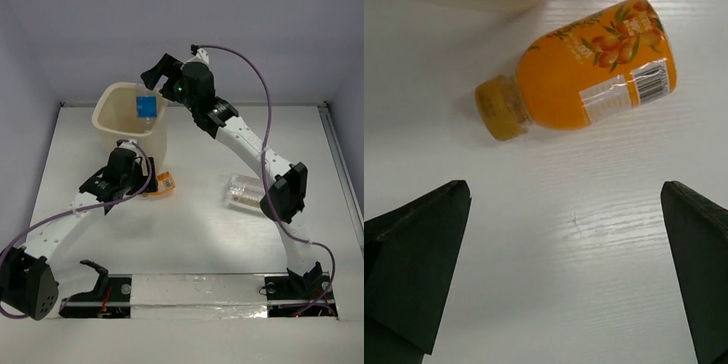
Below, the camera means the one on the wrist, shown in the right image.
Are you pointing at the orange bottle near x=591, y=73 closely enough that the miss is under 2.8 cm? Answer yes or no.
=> yes
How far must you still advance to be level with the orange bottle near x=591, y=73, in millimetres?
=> Something like 73 mm.
